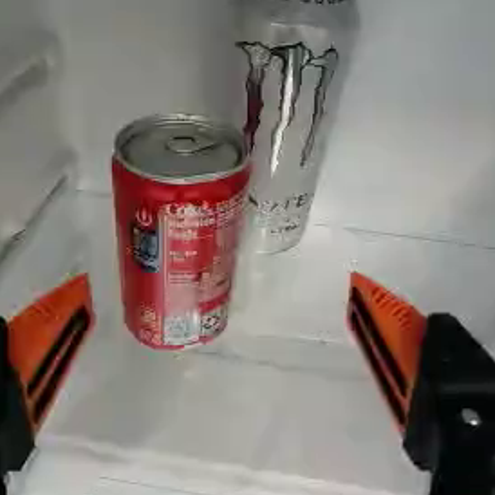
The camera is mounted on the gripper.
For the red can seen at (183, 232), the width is 5 cm.
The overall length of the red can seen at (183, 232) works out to 11 cm.
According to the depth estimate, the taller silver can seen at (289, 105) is 20 cm from the camera.
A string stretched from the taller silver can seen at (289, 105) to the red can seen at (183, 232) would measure 8 cm.
